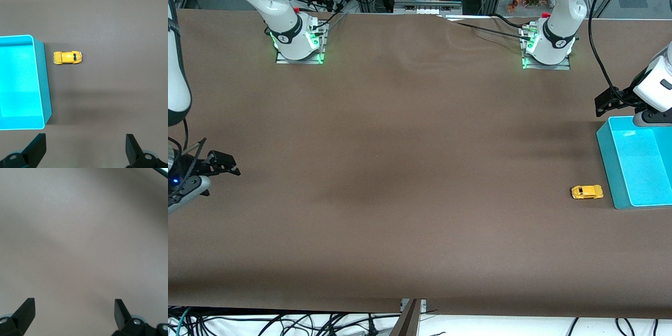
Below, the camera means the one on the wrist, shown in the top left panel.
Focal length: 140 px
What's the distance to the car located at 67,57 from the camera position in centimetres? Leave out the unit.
51.0
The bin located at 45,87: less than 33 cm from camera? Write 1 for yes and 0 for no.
0
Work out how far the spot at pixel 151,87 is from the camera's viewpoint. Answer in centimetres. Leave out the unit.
51.8
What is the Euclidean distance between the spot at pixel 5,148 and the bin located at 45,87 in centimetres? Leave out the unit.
38.4
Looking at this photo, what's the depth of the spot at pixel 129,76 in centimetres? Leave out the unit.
52.0
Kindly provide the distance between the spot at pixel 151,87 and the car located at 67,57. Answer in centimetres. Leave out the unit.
34.6
